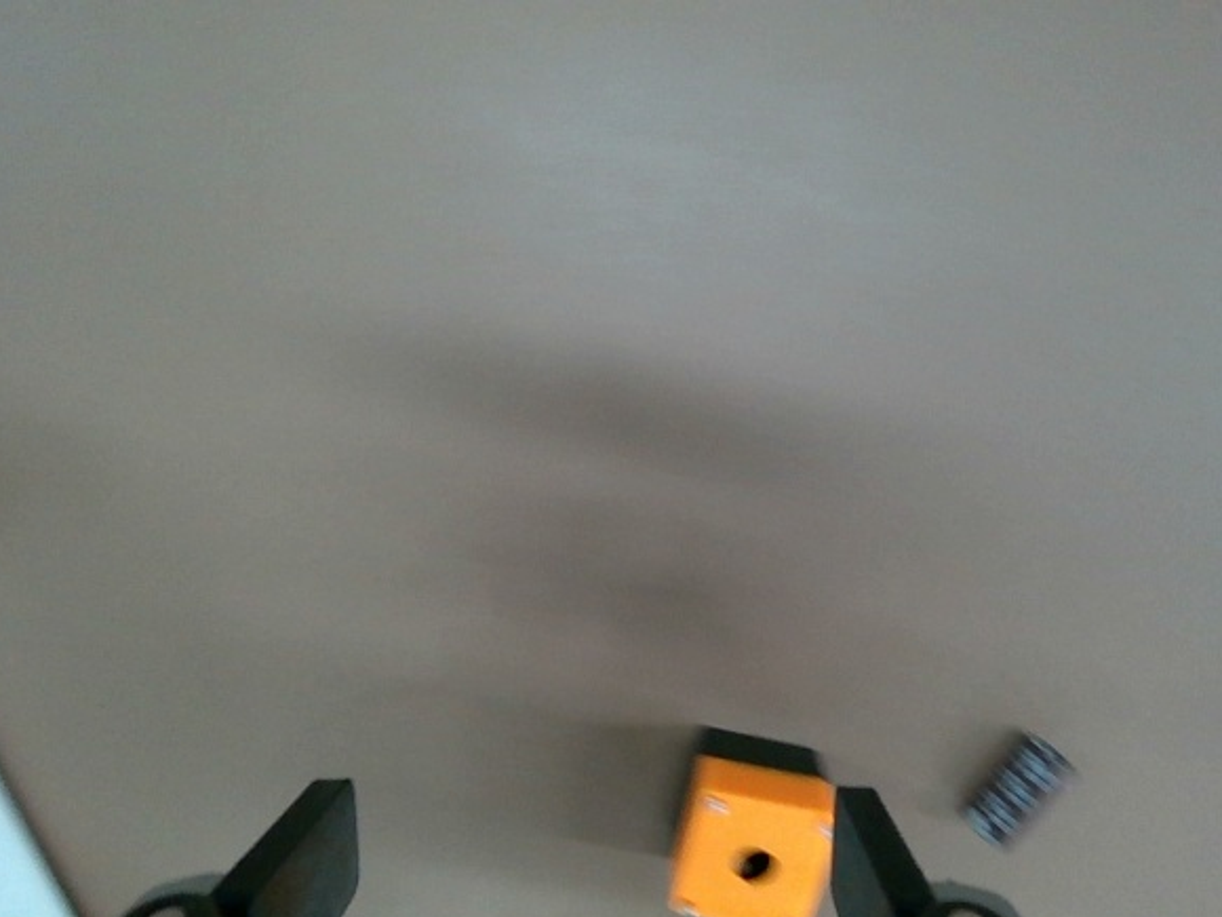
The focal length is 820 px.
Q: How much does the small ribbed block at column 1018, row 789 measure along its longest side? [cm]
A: 6.4 cm
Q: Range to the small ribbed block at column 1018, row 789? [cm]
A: 45.6 cm
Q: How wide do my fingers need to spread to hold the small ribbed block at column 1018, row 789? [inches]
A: 1.2 in
